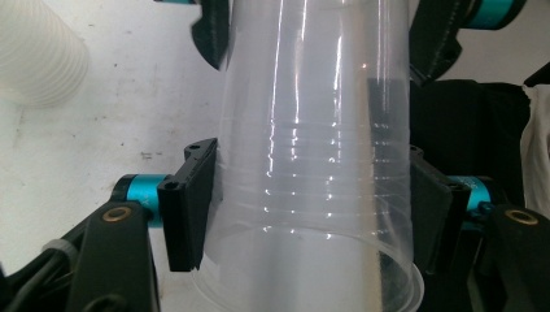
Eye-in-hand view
How far away does point (414, 38) sit from the point where this was shot? Tell me briefly. -> Estimated at 10.3 centimetres.
How far away does point (30, 76) sit from the point where this was shot? Tell me briefly. -> Estimated at 18.8 centimetres.
How far away does point (160, 170) sit from the point where this was shot? Tell me briefly. -> Estimated at 21.0 centimetres.
How far away does point (183, 68) sit from the point where this was shot? Tell me briefly. -> Estimated at 23.5 centimetres.
How far away does point (87, 65) sit from the point where this was shot? Tell me briefly. -> Estimated at 22.8 centimetres.
How far away does point (535, 20) sit from the point where this was shot? Tell me briefly. -> Estimated at 92.4 centimetres.
Checking: how far is point (441, 105) from my camera right now? Tell me briefly. -> Around 36.2 centimetres.
How far do you reckon point (87, 65) is from point (414, 38)? Tell me briefly. -> Roughly 24.2 centimetres.
